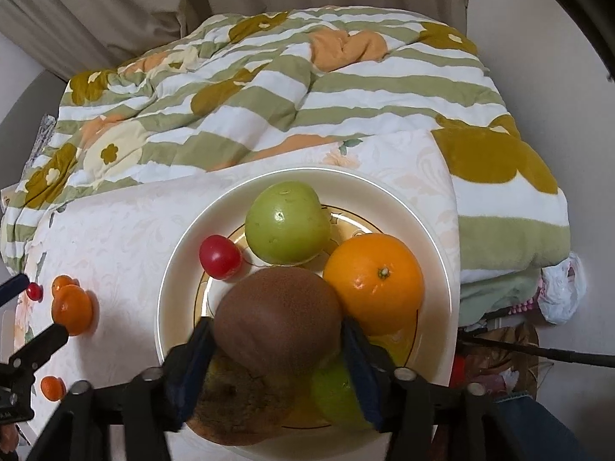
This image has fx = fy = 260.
The longer of the brown fruit at pixel x=279, y=321 and the small red fruit at pixel x=220, y=256 in real life is the brown fruit.
Which way the cream plate at pixel x=361, y=204 moves to reach the small red fruit at pixel x=220, y=256, left or right in the image: left.
The depth of the brown fruit at pixel x=279, y=321 relative to the cream plate at pixel x=361, y=204, from the camera's perspective: closer.
Along the image's vertical axis, the cream plate at pixel x=361, y=204 is displaced from the brown fruit at pixel x=279, y=321 in this direction: up.
versus the small red fruit at pixel x=220, y=256, the brown fruit at pixel x=279, y=321 in camera depth: closer
